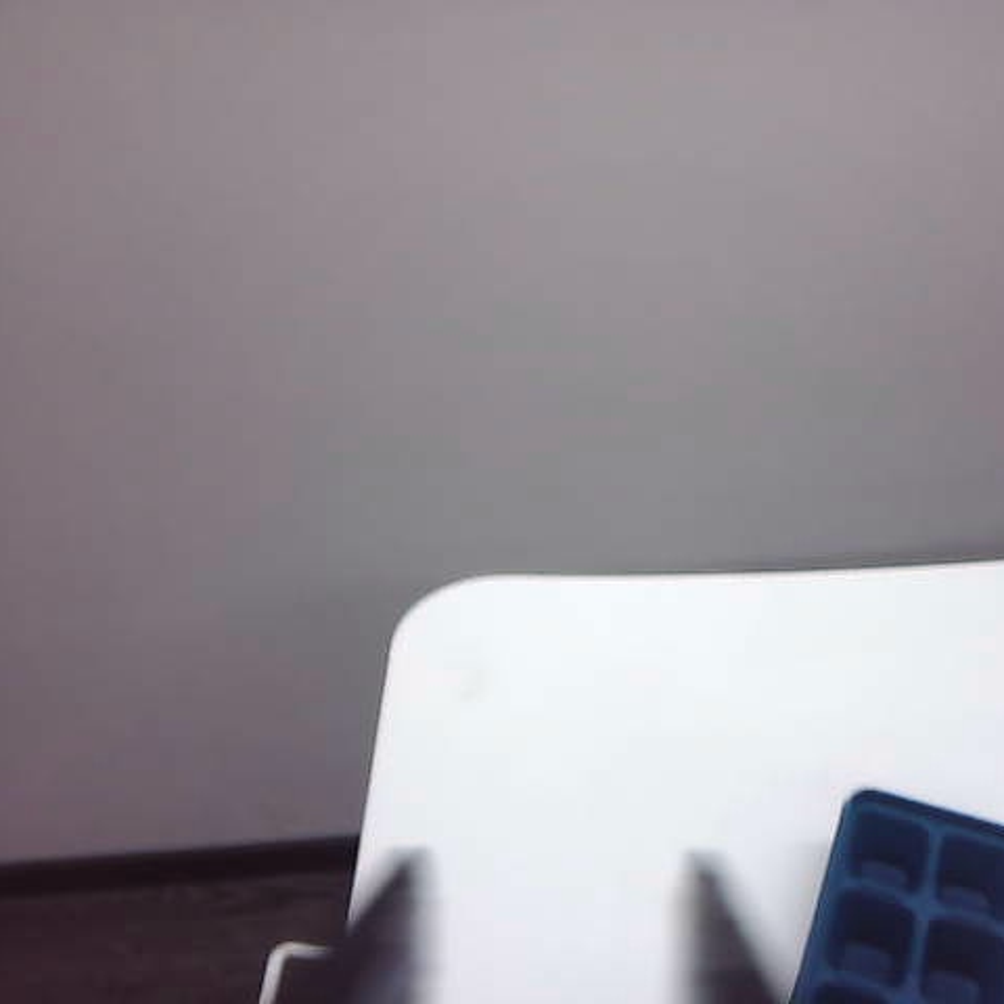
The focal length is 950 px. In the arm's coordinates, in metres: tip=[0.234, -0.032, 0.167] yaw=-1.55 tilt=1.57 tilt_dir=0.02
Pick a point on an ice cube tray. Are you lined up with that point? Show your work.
Ice cube tray: at (923, 919)
Where the gripper would land if it went straight down: below the image
Gap right in the image ≈ 0.086 m
Gap up in the image ≈ 0.136 m
Image right, in the arm's axes = (cos(yaw), sin(yaw)) = (cos(-1.55), sin(-1.55)) = (0.021, -1.000)
Image up, in the arm's axes = (-sin(yaw), cos(yaw)) = (1.000, 0.021)
Move = gap right * image right + gap up * image up = 0.086 * (0.021, -1.000) + 0.136 * (1.000, 0.021) = (0.138, -0.083) m
Target = tip + move = (0.234, -0.032) + (0.138, -0.083) = (0.372, -0.115) m
Distance to move = sqrt(0.138^2 + (-0.083)^2) = 0.161 m
Lined up (within 0.02 m)? 0.161 >= 0.02, so no
